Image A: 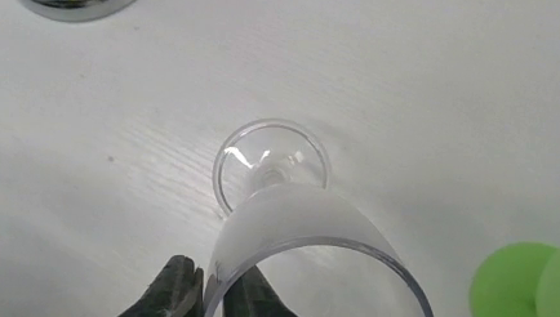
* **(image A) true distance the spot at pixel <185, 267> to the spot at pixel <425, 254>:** 274 millimetres
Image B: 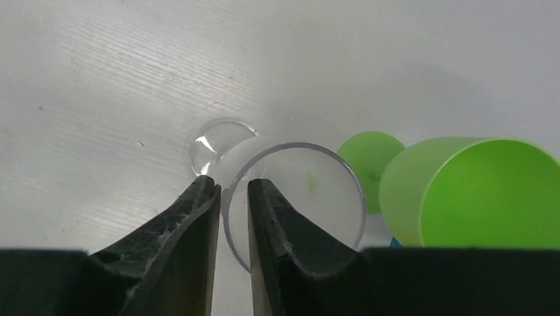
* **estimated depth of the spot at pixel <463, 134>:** 384 millimetres
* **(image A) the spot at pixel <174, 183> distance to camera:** 391 millimetres
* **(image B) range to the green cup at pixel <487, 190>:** 261 millimetres
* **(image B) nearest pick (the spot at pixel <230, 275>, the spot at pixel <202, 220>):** the spot at pixel <202, 220>
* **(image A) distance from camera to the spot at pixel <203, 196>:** 388 millimetres
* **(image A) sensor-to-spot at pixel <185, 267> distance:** 127 millimetres
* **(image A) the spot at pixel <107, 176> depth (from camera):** 395 millimetres
